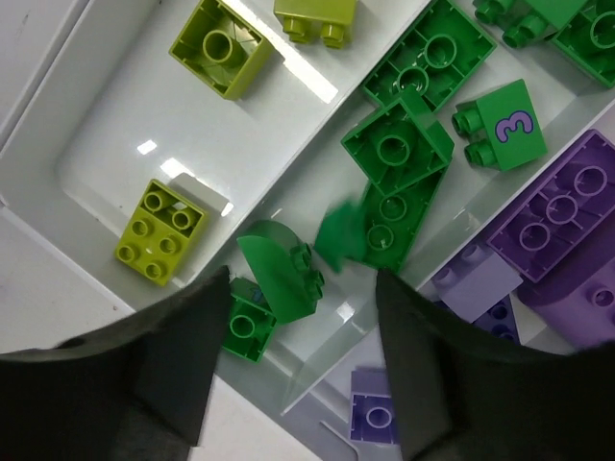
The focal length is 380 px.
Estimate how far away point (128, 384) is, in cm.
7.2
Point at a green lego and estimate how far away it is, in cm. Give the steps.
Pixel: (225, 52)
Edge pixels: (198, 76), (243, 21)
Size in the image = √((243 - 198)² + (76 - 21)²) = 71 px
Real size ≈ 3.2 cm
Distance from the camera = focal length · real size / size in the image = 380 · 3.2 / 71 = 17.1 cm
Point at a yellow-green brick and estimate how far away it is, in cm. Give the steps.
Pixel: (302, 16)
Edge pixels: (282, 24), (352, 24)
Size in the image = 352 - 282 = 70 px
Real size ≈ 2.9 cm
Distance from the camera = focal length · real size / size in the image = 380 · 2.9 / 70 = 15.7 cm
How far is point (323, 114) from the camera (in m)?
0.186
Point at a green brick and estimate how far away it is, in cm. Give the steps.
Pixel: (400, 144)
Edge pixels: (364, 170), (437, 120)
Size in the image = √((437 - 364)² + (170 - 120)²) = 88 px
Real size ≈ 3.5 cm
Distance from the camera = focal length · real size / size in the image = 380 · 3.5 / 88 = 15.1 cm
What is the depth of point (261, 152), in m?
0.194
